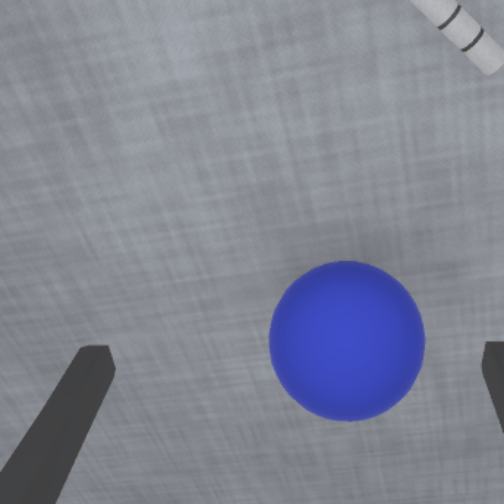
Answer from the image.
Align with the ball: left or right? right
Shift the hand to face the surface at column 449, row 427: how much over and up or down, in inches? No need to be exact. Number only. Count right and up as positive. (2, -3)
How far in the gripper's pointing direction does the surface at column 188, row 154 lie beyond the fingertips, in inches? No need to be exact. Number only. 2
Vertically, in the gripper's view, how far is the surface at column 188, row 154 from the jaws' center line, in inches? No need to be exact. Number only. Count up as positive. 1
